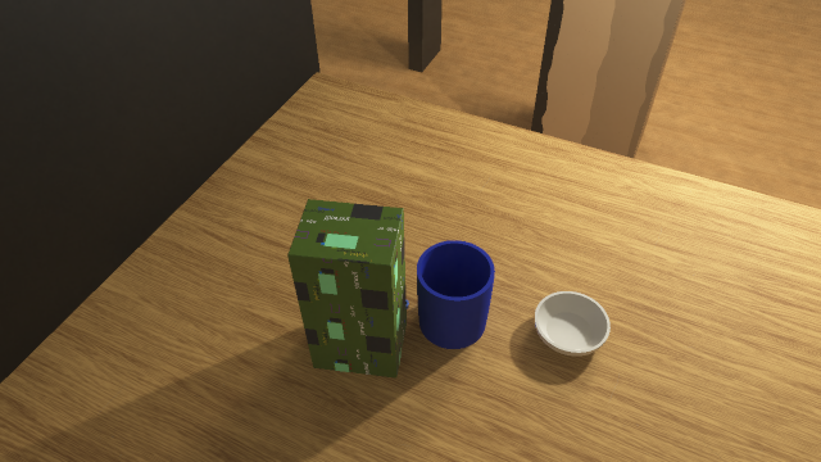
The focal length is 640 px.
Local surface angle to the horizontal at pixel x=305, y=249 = 1 degree
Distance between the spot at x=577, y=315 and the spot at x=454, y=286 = 164 mm
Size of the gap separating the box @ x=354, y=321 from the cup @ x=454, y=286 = 13 mm
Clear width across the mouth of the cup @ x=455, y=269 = 82 mm
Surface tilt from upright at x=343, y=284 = 0 degrees
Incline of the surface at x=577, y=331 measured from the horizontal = 0 degrees
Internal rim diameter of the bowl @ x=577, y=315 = 86 mm
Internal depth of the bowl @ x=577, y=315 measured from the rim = 22 mm
